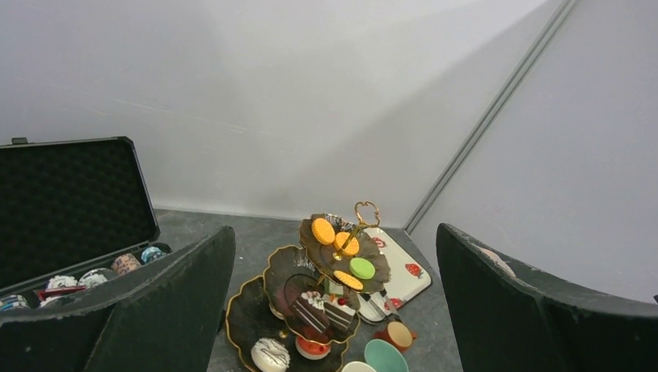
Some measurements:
How far into the scene is pixel (626,68), counting from the camera? -> 798 mm
How far back from the lens is pixel (576,313)? -> 60 mm
what depth is pixel (218,214) at -> 899 mm
How far back from the lens is pixel (541,330)? -> 70 mm
At what distance from the camera does pixel (44,268) appear? -> 554 mm
